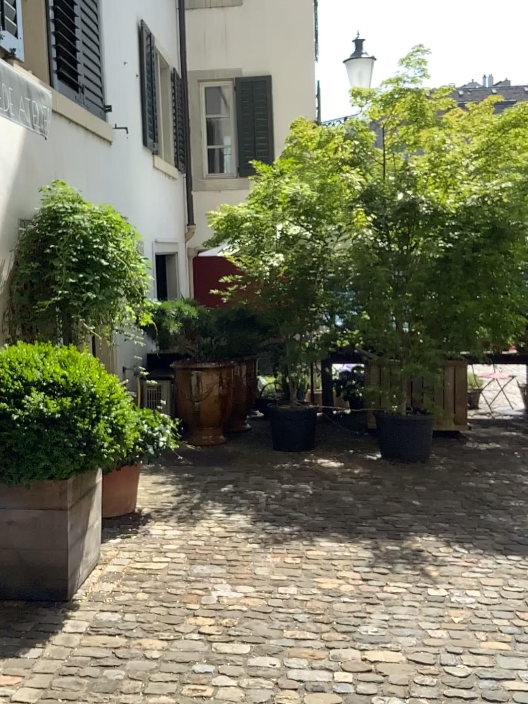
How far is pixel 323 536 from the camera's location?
473 centimetres

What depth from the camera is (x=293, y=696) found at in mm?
2825

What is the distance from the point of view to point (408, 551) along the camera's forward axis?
4451 mm

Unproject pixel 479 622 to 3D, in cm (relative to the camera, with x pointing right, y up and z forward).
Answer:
(91, -114, 347)

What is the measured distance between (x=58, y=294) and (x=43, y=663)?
2.25 metres

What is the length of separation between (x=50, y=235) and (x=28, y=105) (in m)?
1.89

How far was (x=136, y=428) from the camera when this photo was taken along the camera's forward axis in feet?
12.6

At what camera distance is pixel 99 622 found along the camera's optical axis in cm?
339

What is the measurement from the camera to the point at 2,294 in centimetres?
459

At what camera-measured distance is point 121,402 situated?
3.88 metres

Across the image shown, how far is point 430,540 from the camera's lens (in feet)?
15.4

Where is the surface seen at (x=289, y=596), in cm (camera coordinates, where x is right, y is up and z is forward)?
(11, -112, 373)

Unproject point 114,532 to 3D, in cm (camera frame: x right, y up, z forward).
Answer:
(-87, -105, 468)

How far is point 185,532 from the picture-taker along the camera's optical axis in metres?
4.73

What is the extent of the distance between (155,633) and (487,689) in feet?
4.22
